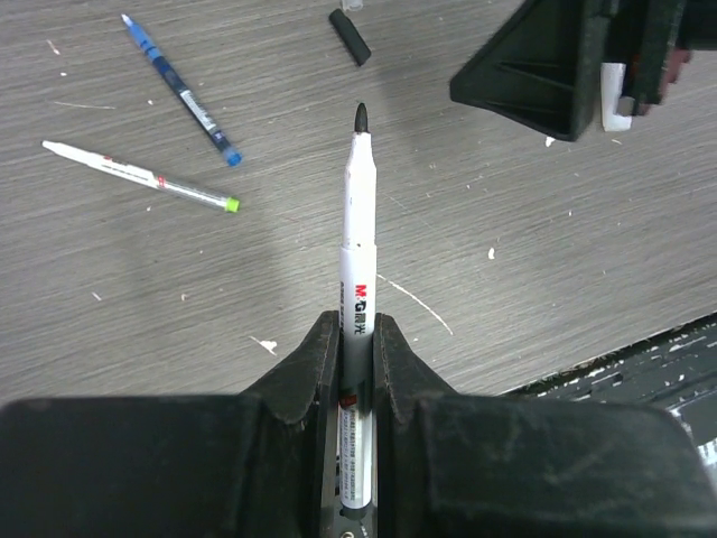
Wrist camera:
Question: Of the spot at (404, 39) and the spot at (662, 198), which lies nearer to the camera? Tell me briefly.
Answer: The closer one is the spot at (404, 39).

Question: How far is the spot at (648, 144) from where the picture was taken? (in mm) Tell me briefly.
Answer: I'd say 382 mm.

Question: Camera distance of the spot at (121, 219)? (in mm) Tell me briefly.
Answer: Estimated at 298 mm.

